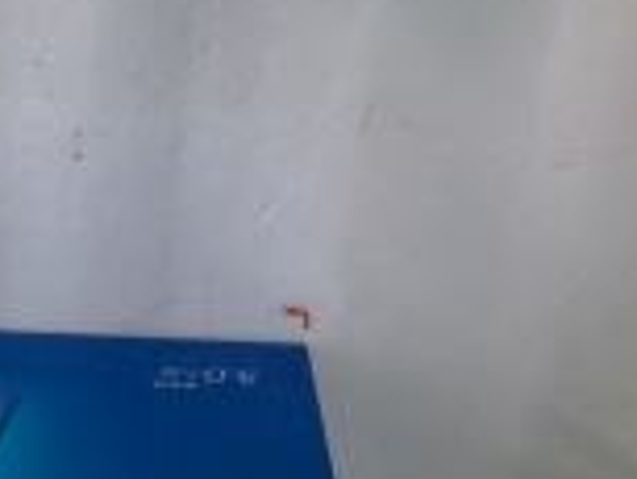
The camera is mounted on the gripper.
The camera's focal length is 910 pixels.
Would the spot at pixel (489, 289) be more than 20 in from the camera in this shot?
no

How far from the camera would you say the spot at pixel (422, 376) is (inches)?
approx. 13.0 in

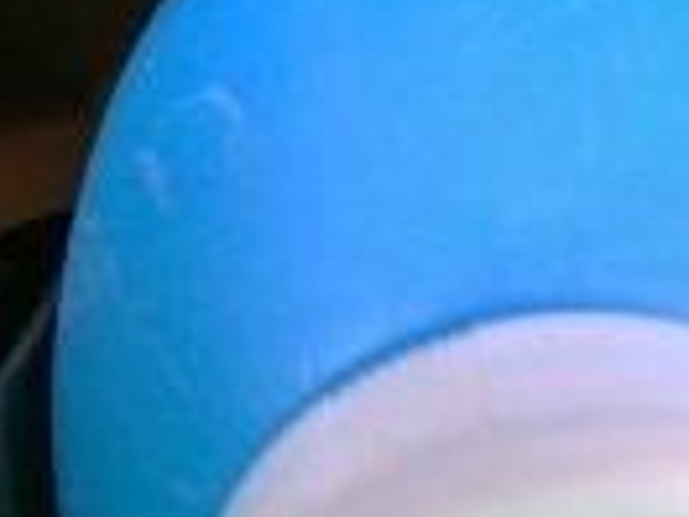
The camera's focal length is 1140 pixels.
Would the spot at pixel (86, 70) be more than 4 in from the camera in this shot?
yes

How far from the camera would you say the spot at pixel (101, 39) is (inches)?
approx. 8.5 in

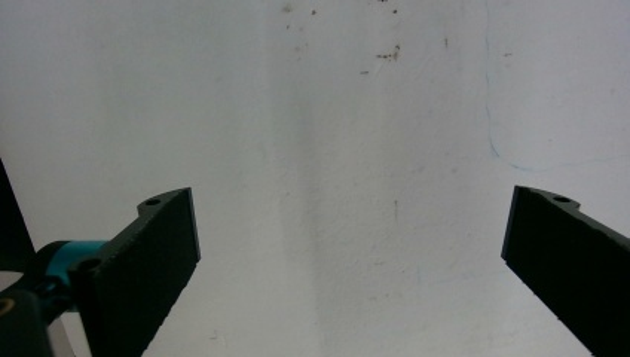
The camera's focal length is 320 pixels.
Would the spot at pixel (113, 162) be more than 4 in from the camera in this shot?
yes

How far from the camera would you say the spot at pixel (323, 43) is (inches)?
approx. 7.4 in

